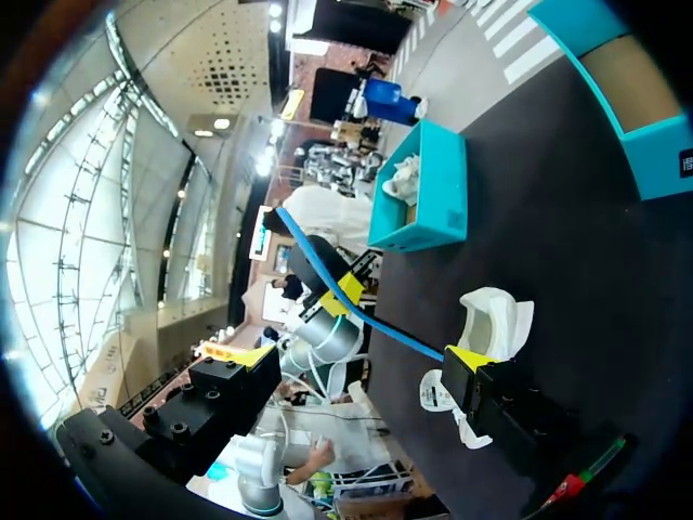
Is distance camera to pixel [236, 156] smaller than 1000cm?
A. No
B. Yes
B
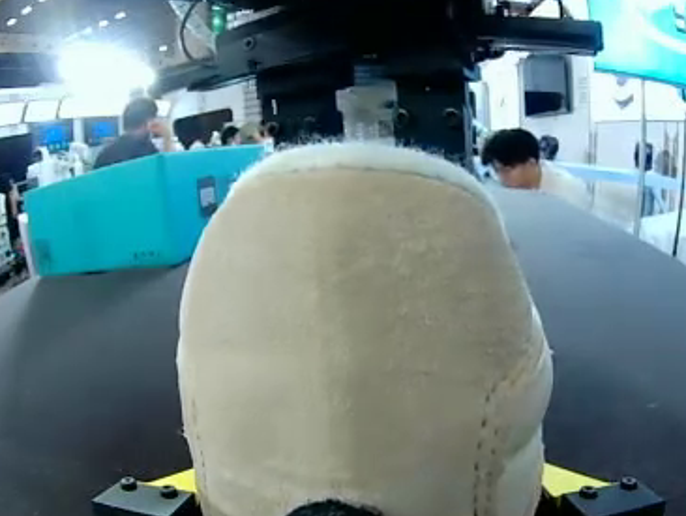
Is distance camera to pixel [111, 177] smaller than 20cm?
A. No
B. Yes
A
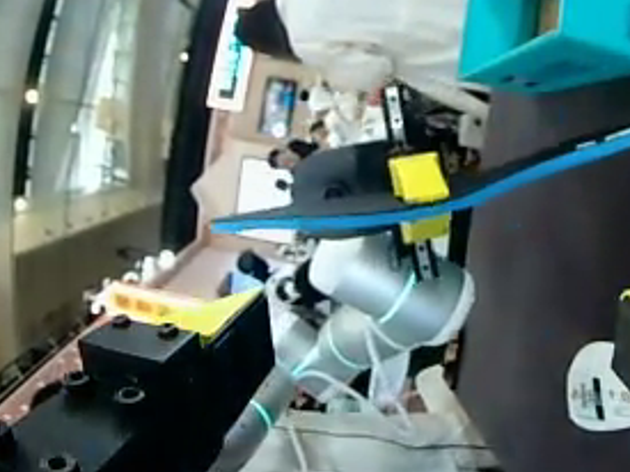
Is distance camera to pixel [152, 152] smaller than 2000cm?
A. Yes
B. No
A
